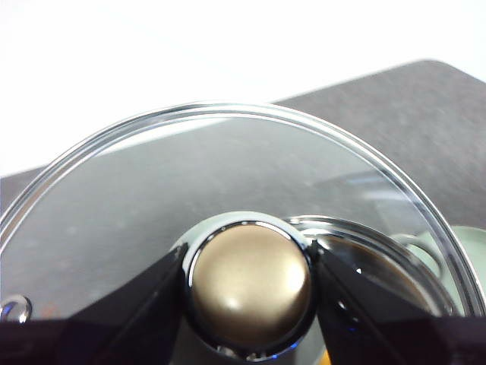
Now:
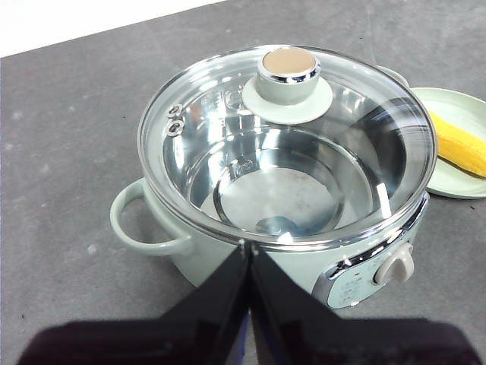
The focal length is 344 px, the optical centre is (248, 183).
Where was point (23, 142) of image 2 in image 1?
[79, 262]
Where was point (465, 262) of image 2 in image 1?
out of view
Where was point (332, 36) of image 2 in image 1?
hidden
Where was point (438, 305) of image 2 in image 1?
out of view
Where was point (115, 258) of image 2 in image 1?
out of view
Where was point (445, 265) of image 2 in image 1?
out of view
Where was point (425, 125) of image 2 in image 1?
hidden
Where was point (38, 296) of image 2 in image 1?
out of view
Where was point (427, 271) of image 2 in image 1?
out of view
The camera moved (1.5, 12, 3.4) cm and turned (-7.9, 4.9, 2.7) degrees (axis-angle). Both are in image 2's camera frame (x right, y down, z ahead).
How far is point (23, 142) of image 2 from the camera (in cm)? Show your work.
Same point in image 1: (79, 262)
Lens distortion: small
Corrected for the turn = (79, 262) rotated by (7.9, -4.9, -2.7) degrees = (48, 224)
Parallax in y = 224 - 142 = 82 px
Pixels from centre = 224 - 183 = 41 px
Depth = (focal length × move down - pixels from centre × move ahead) / parallax = (344 × 12 - 41 × 3.4) / 82 = (4128 - 139.4) / 82 = 3988.6 / 82 = 48.6 cm
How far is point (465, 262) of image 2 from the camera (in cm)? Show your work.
Same point in image 1: out of view, so can't triangulate
Depth by eye ≈ 35.3 cm
